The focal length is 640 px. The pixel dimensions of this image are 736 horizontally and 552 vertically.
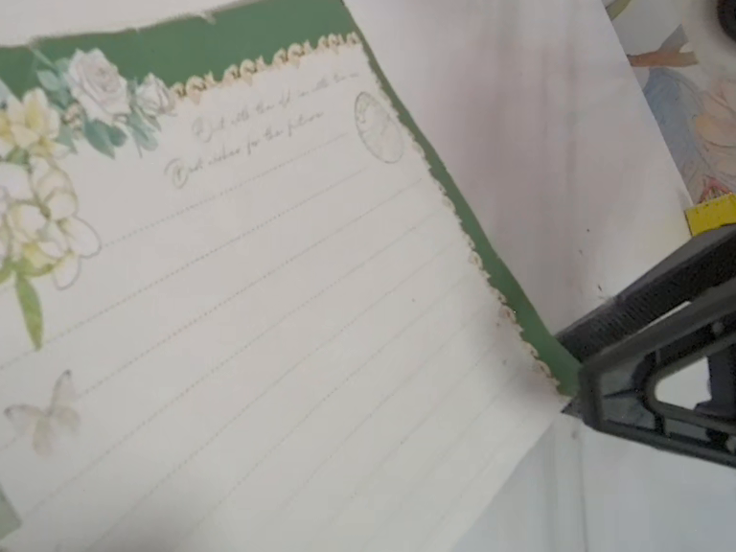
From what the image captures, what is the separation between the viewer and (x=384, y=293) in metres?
0.16

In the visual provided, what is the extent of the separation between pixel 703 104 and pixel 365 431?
52.7 cm

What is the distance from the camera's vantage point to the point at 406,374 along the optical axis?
162mm

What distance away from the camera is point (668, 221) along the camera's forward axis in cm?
45.2

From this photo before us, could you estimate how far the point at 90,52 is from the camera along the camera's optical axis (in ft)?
0.36

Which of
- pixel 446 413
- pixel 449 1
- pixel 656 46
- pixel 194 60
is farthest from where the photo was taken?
pixel 656 46

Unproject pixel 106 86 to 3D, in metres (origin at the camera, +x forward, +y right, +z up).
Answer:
(0.112, -0.049, 0.033)

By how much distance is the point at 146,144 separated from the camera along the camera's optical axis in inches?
4.53

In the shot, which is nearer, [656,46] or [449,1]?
[449,1]

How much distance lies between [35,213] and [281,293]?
5.4cm

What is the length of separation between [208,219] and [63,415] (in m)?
0.05

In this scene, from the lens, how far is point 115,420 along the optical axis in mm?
94

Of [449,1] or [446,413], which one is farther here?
[449,1]

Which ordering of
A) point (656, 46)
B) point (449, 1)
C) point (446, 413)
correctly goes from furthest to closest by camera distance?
point (656, 46) > point (449, 1) > point (446, 413)

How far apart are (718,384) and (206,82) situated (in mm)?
138

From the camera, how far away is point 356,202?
0.17m

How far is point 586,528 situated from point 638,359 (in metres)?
0.08

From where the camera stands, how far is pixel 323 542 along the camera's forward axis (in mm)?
123

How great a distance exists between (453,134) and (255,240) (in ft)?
0.38

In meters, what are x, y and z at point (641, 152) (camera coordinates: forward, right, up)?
(0.452, 0.166, 0.074)

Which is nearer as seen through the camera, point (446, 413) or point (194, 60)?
point (194, 60)

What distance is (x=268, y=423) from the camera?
12.0cm

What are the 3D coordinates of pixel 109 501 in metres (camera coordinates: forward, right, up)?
(0.090, -0.039, -0.031)
